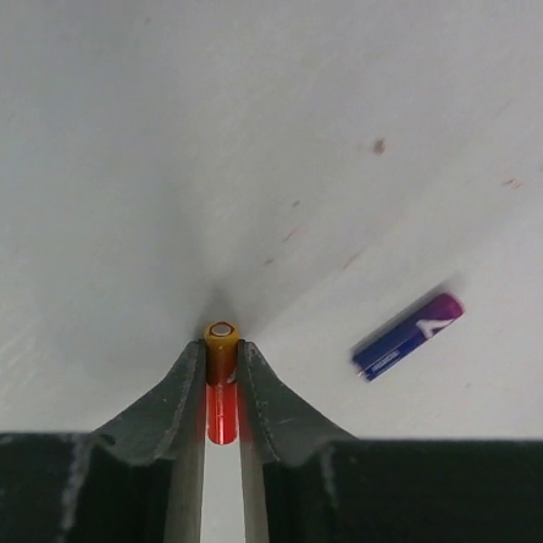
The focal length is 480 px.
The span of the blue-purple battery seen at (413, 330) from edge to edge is 1 centimetre.
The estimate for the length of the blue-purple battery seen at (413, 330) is 4 centimetres.
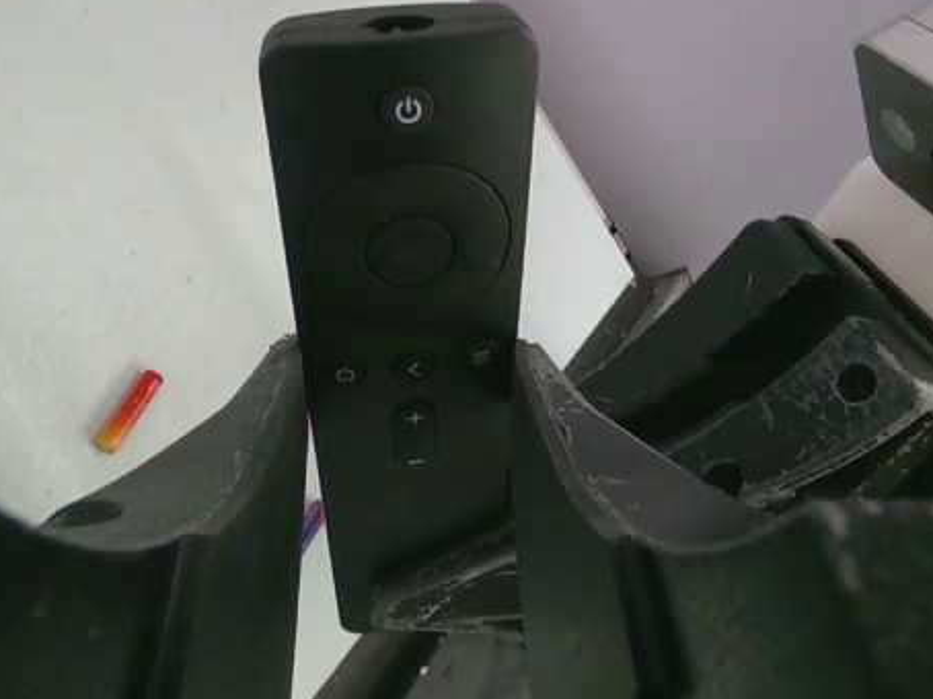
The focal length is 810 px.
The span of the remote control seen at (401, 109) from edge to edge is 4 centimetres.
